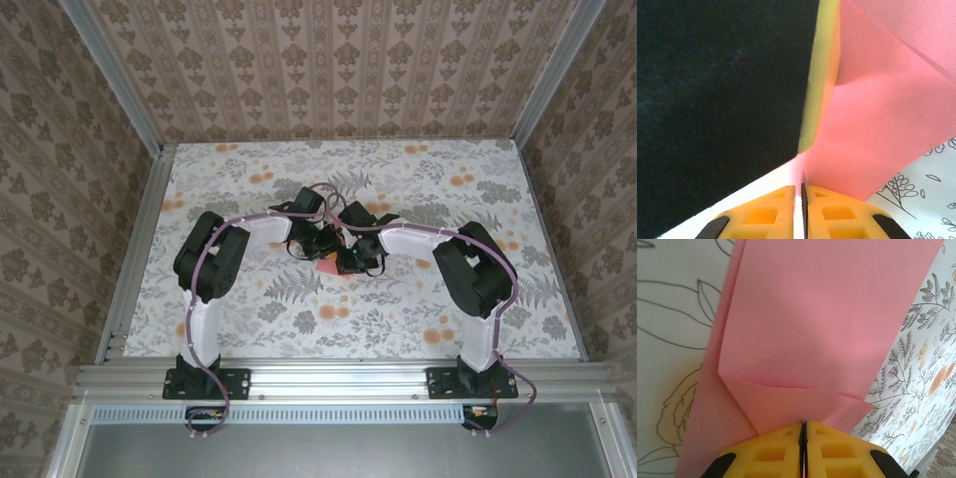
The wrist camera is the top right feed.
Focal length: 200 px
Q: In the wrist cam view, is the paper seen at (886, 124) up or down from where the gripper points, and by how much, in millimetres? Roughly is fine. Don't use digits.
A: up: thirty-nine millimetres
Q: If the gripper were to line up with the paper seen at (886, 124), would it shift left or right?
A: right
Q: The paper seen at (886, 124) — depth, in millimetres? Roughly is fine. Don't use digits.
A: seventy-two millimetres
